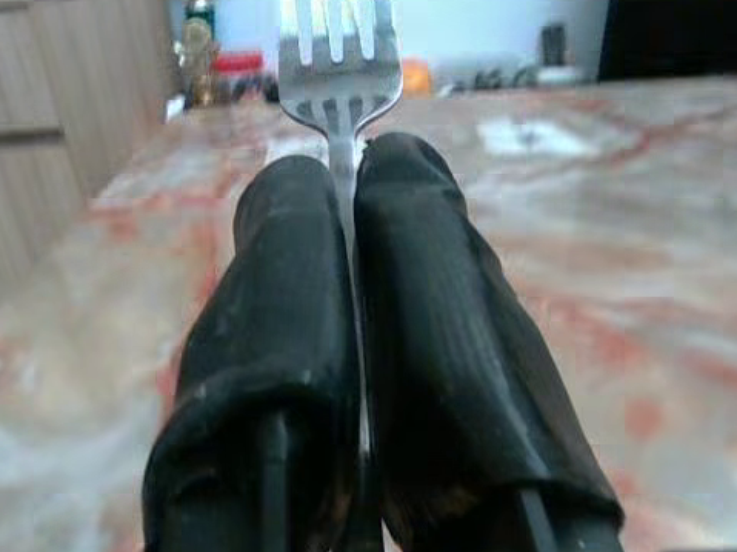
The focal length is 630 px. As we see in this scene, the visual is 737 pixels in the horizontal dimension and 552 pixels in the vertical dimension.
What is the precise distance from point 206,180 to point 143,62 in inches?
25.64

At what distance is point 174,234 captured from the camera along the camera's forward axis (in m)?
0.44

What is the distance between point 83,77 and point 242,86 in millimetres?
376

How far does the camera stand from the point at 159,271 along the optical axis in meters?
0.39

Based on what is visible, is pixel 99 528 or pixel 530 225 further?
pixel 530 225

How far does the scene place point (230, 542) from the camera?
2.60 inches

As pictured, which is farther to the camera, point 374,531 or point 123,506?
point 123,506

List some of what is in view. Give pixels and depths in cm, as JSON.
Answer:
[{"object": "fork", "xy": [337, 43], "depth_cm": 11.7}]

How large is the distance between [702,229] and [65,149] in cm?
76.6

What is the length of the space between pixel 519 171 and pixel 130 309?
0.34 m

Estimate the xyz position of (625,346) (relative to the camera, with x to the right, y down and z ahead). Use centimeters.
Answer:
(12.2, 3.4, 30.2)

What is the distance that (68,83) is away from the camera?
805 millimetres

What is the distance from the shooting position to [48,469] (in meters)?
0.24

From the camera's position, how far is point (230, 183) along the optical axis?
54.2cm

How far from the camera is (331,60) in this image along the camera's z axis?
0.382 ft

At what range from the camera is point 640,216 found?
440 mm

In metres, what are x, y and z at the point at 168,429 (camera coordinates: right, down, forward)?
(-0.024, 0.018, 0.072)
